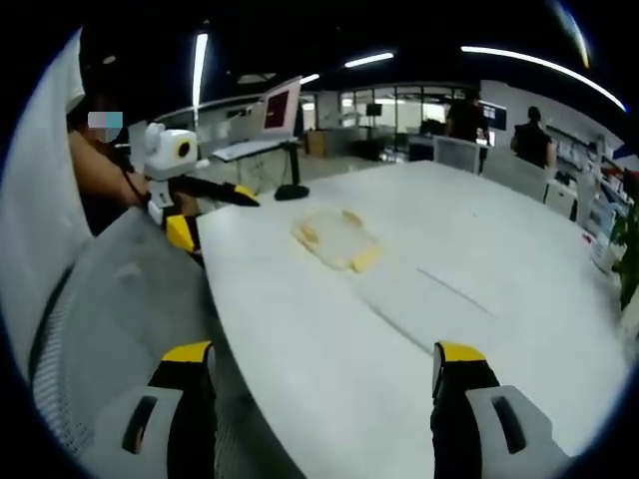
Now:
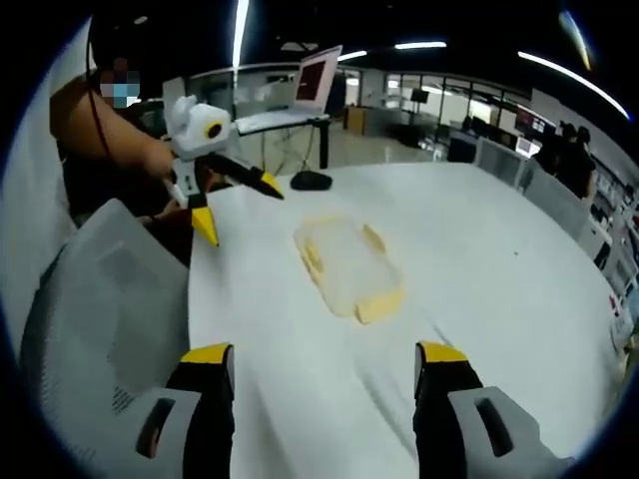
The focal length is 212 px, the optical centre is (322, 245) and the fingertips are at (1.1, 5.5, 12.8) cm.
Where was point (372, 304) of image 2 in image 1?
[363, 258]
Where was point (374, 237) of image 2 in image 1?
[355, 218]
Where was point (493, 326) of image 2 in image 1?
[469, 263]
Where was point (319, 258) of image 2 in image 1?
[315, 235]
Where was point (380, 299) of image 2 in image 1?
[368, 255]
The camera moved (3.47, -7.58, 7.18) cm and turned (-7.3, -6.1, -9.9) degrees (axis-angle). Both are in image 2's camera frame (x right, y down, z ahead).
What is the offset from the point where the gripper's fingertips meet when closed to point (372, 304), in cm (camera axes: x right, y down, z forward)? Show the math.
Same point in image 1: (363, 258)
Lens distortion: small
Corrected for the turn = (363, 258) rotated by (7.3, 6.1, 9.9) degrees = (386, 240)
Shift in y = 240 - 304 = -64 px
Pixels from centre = 240 - 245 = -5 px
Depth = (focal length · move down - pixels from centre · move ahead) / shift = (212 · (-7.58) - (-5) · 7.18) / (-64) = (-1606.96 - (-35.9)) / (-64) = -1571.06 / (-64) = 24.5 cm
Right of the camera ≈ 6.1 cm
Down from the camera ≈ 7.2 cm
Offset = (right, down, depth) - fingertips = (6.1, 7.2, 24.5) - (1.1, 5.5, 12.8) = (5.0, 1.7, 11.7) cm
Between the fingers? no
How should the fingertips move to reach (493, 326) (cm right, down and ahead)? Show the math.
Same point in image 1: (469, 263)
Lens distortion: too large to triangulate
Depth by eye ≈ 20.4 cm
Right of the camera ≈ 23.6 cm
Down from the camera ≈ 11.2 cm
Offset = (right, down, depth) - fingertips = (23.6, 11.2, 20.4) - (1.1, 5.5, 12.8) = (22.5, 5.7, 7.6) cm
Between the fingers? no
